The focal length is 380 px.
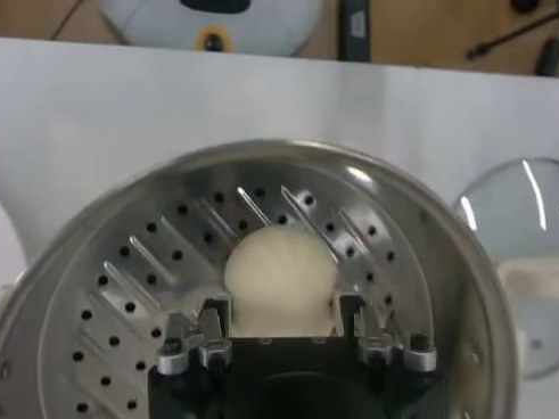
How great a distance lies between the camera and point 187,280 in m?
0.249

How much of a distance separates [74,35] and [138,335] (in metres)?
1.033

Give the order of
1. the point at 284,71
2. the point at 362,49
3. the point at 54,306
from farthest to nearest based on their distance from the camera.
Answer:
the point at 362,49, the point at 284,71, the point at 54,306

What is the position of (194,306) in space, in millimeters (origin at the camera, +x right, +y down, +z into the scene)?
(-58, 66, 252)

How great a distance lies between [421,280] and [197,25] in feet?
2.627

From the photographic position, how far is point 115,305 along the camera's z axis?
24.2 centimetres

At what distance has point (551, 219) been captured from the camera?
499 millimetres

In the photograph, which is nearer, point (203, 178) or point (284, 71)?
point (203, 178)

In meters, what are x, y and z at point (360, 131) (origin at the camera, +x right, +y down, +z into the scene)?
(0.092, -0.089, 0.433)

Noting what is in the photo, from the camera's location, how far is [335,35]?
3.708 feet

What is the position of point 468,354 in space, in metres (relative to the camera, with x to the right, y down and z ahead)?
(0.125, 0.096, 0.249)

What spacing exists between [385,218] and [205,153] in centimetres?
14.9

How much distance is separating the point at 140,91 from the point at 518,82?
456 millimetres

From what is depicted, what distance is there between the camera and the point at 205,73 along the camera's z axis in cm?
38.4

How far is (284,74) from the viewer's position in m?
0.405

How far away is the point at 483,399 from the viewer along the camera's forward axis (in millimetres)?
239

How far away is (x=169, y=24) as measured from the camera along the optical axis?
2.769 ft

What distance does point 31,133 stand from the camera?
34.6 cm

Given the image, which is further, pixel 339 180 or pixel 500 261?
pixel 500 261

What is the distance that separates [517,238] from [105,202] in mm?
502

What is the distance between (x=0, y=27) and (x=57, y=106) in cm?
87.6

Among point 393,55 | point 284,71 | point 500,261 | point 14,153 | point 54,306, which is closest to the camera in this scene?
point 54,306

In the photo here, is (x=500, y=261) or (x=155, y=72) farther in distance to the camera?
(x=500, y=261)
